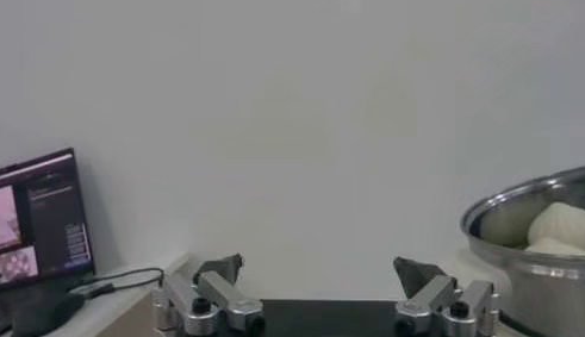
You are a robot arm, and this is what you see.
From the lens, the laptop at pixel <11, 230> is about 0.823 m away.
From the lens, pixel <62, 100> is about 0.822 m away.
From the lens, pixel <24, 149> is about 0.844 m away.
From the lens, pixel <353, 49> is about 0.709 m away.
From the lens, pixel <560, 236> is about 0.398 m away.
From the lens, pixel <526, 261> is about 0.287 m away.
